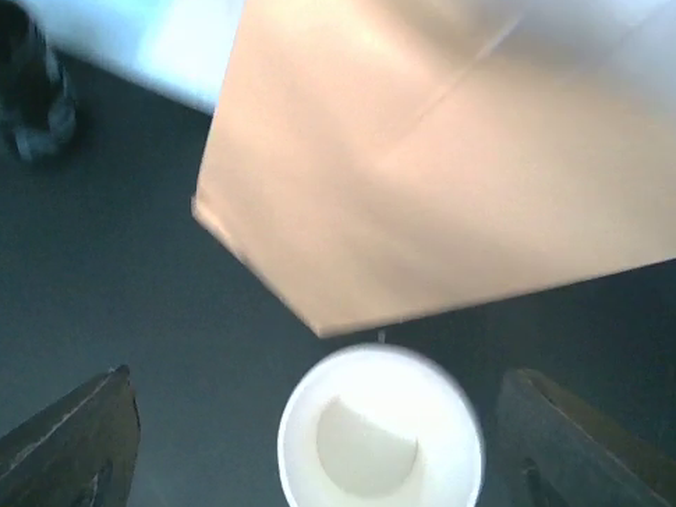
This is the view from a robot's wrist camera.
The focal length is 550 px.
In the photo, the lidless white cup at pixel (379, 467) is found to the right of the gripper.
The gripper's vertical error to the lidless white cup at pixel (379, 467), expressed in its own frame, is 20.7 cm down.
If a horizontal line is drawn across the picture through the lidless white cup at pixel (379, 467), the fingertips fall above it.
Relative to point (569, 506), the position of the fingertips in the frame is higher.
